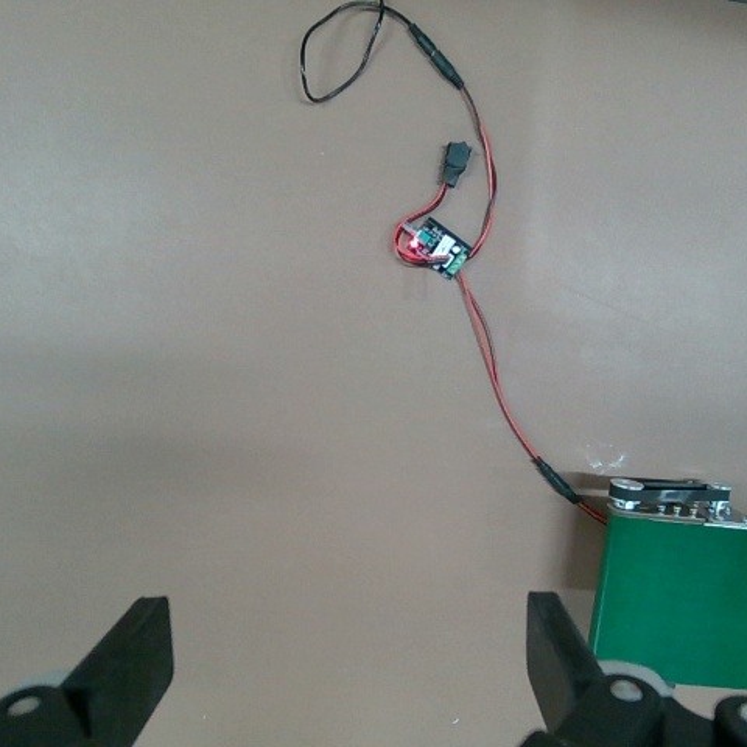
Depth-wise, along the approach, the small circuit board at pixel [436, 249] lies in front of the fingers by 38.6 cm.
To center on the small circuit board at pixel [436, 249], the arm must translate right.
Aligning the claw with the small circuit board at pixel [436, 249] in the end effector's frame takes 5.0 cm right and 14.5 cm up.
